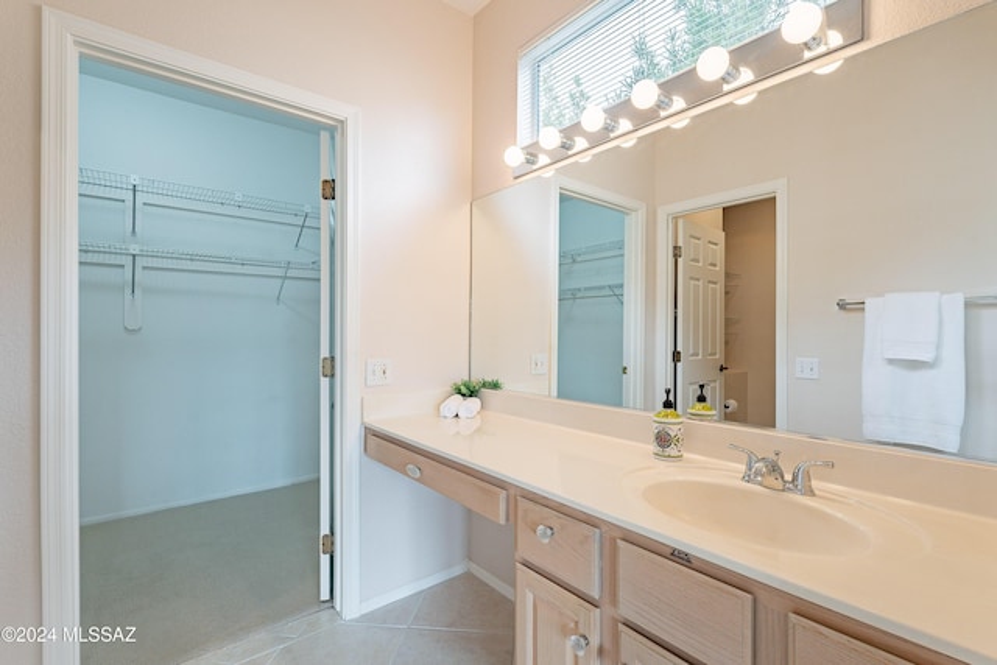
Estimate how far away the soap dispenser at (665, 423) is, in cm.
136.5
